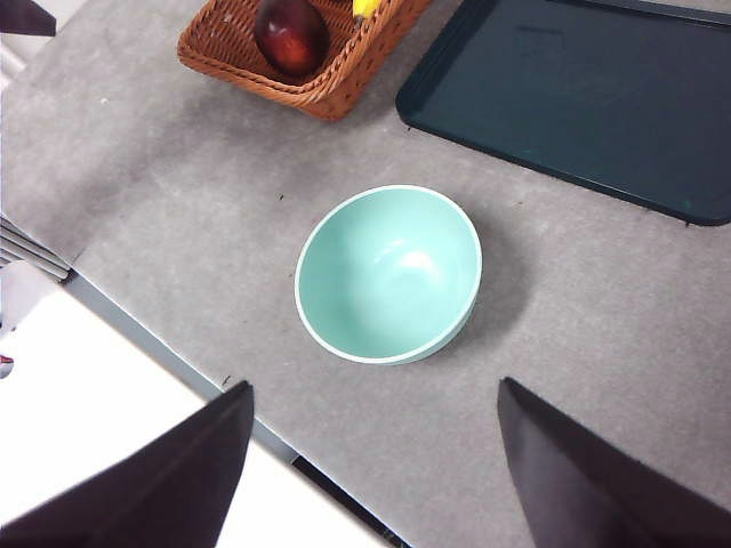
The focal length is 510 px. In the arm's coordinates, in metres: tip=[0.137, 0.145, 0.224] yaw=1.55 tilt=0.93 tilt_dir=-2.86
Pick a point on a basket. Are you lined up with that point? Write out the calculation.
Basket: at (330, 93)
Going straight down, the gripper lands at: (507, 489)
Gap right in the picture ≈ -0.093 m
Gap up in the picture ≈ 0.276 m
Picture right, in the arm's axes = (cos(yaw), sin(yaw)) = (cos(1.55), sin(1.55)) = (0.021, 1.000)
Picture up, in the arm's axes = (-sin(yaw), cos(yaw)) = (-1.000, 0.021)
Move = gap right · picture right + gap up · picture up = -0.093 · (0.021, 1.000) + 0.276 · (-1.000, 0.021) = (-0.278, -0.087) m
Goal = tip + move = (0.137, 0.145) + (-0.278, -0.087) = (-0.141, 0.058) m
Length of the move = √((-0.278)² + (-0.087)²) = 0.291 m
Lined up (within 0.02 m)? 0.291 ≥ 0.02, so no
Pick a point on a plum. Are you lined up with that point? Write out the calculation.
Plum: at (291, 35)
Going straight down, the gripper lands at: (507, 489)
Gap right in the picture ≈ -0.130 m
Gap up in the picture ≈ 0.351 m
Picture right, in the arm's axes = (cos(yaw), sin(yaw)) = (cos(1.55), sin(1.55)) = (0.021, 1.000)
Picture up, in the arm's axes = (-sin(yaw), cos(yaw)) = (-1.000, 0.021)
Move = gap right · picture right + gap up · picture up = -0.130 · (0.021, 1.000) + 0.351 · (-1.000, 0.021) = (-0.354, -0.123) m
Goal = tip + move = (0.137, 0.145) + (-0.354, -0.123) = (-0.217, 0.022) m
Length of the move = √((-0.354)² + (-0.123)²) = 0.375 m
Lined up (within 0.02 m)? 0.375 ≥ 0.02, so no
